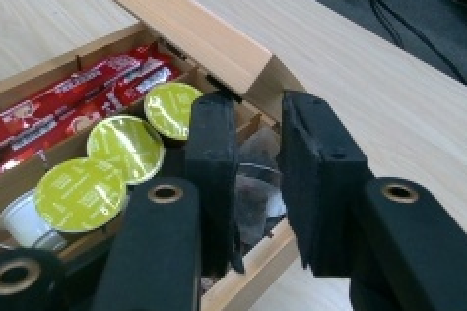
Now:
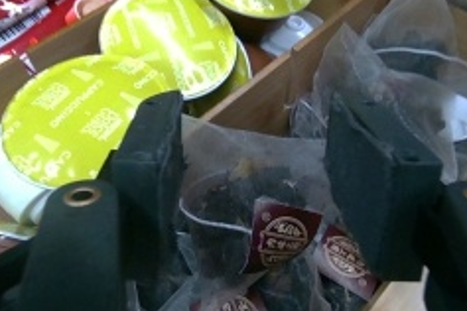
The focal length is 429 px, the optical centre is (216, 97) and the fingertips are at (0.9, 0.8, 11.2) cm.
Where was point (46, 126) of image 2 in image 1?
[59, 198]
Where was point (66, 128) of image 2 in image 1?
[69, 200]
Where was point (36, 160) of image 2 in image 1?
[54, 216]
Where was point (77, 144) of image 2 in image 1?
[76, 209]
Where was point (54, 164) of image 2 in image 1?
[63, 218]
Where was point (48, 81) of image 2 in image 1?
[59, 172]
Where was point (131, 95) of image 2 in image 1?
[104, 184]
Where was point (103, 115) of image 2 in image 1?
[89, 194]
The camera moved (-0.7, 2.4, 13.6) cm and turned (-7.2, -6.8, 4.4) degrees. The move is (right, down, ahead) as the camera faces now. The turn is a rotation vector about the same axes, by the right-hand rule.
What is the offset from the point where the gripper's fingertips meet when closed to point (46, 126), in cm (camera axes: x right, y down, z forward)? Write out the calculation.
Match in image 1: (59, 198)
Lens distortion: small
Without the rotation = (59, 198) rotated by (7.2, 6.8, -4.4) degrees = (123, 149)
Disparity in x = 123 - 46 = 77 px
Pixels from centre = 123 - 216 = -93 px
Depth = (focal length * move right - pixels from centre * move ahead) / disparity = (429 * (-0.7) - (-93) * 13.6) / 77 = (-300.3 - (-1264.8)) / 77 = 964.5 / 77 = 12.5 cm
Right of the camera = (x - centre x) * depth / focal length = (46 - 216) * 12.5 / 429 = -5.0 cm
Down from the camera = (y - centre y) * depth / focal length = (126 - 97) * 12.5 / 429 = 0.8 cm
From the fingertips = (right, down, depth) - fingertips = (-5.0, 0.8, 12.5) - (0.9, 0.8, 11.2) = (-5.9, 0.0, 1.3) cm
Would closing now pinch that exact spot? no
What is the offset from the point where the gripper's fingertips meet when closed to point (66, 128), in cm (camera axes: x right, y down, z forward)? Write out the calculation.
Match in image 1: (69, 200)
Lens distortion: small
Without the rotation = (69, 200) rotated by (7.2, 6.8, -4.4) degrees = (132, 150)
Disparity in x = 132 - 66 = 66 px
Pixels from centre = 132 - 216 = -84 px
Depth = (focal length * move right - pixels from centre * move ahead) / disparity = (429 * (-0.7) - (-84) * 13.6) / 66 = (-300.3 - (-1142.4)) / 66 = 842.1 / 66 = 12.8 cm
Right of the camera = (x - centre x) * depth / focal length = (66 - 216) * 12.8 / 429 = -4.5 cm
Down from the camera = (y - centre y) * depth / focal length = (128 - 97) * 12.8 / 429 = 0.9 cm
From the fingertips = (right, down, depth) - fingertips = (-4.5, 0.9, 12.8) - (0.9, 0.8, 11.2) = (-5.4, 0.1, 1.6) cm
Would closing now pinch that exact spot? no
